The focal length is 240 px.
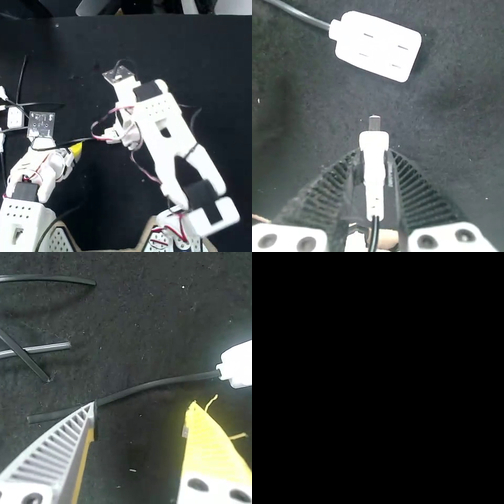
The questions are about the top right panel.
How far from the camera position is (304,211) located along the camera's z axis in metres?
0.088

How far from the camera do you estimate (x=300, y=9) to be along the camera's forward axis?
152 mm

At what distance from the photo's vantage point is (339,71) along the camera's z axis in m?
0.169

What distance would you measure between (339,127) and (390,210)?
96 millimetres

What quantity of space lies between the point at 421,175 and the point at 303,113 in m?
0.115

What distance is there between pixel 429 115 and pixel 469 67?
0.142 ft

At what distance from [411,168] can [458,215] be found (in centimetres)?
3.2

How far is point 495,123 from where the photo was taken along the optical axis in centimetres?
17.8

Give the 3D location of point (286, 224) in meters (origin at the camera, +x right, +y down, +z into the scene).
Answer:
(-0.031, 0.033, 0.082)

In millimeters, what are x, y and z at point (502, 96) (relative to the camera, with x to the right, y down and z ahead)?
(88, -21, 168)

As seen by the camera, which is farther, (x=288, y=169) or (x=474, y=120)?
(x=288, y=169)

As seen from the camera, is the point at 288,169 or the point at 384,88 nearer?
the point at 384,88

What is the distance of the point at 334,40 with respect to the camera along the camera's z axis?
160 mm

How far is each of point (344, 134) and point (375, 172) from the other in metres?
0.073

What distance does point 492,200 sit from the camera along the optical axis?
0.214 metres

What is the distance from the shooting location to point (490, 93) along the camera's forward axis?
0.168 meters

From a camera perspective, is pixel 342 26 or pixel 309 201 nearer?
pixel 309 201

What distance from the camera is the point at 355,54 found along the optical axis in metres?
0.141

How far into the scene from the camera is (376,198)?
0.128m

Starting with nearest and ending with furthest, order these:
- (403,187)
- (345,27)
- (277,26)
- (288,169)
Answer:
(403,187)
(345,27)
(277,26)
(288,169)

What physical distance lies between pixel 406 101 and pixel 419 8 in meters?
0.062

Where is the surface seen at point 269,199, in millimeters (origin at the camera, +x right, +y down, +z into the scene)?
(-103, 70, 235)

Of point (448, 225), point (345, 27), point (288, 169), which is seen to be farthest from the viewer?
point (288, 169)
